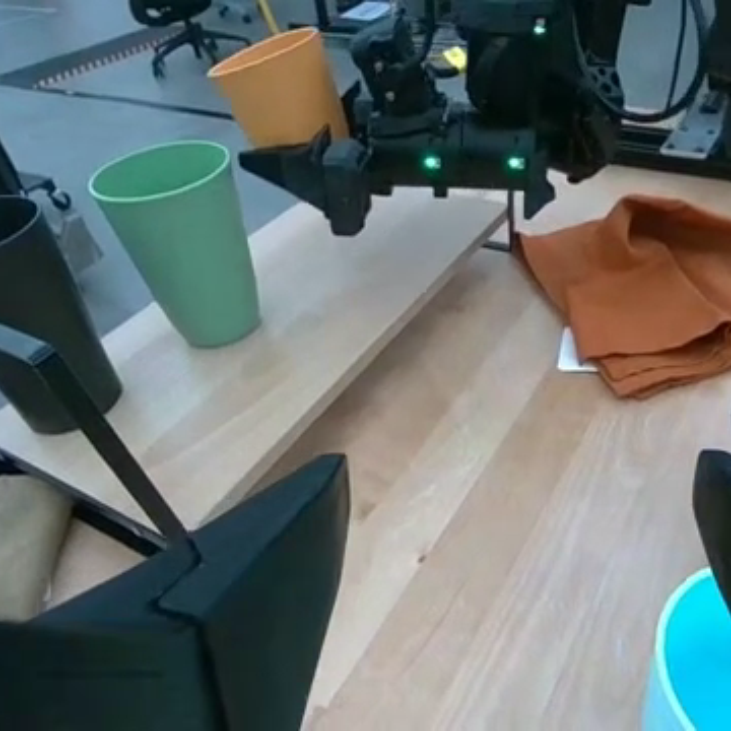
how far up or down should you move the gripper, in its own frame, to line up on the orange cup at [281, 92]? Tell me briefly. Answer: Move the gripper 3.2 inches up.
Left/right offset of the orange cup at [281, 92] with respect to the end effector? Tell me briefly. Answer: That's 5.2 inches to the left.
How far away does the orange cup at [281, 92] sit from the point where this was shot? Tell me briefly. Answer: It's about 17.0 inches away.
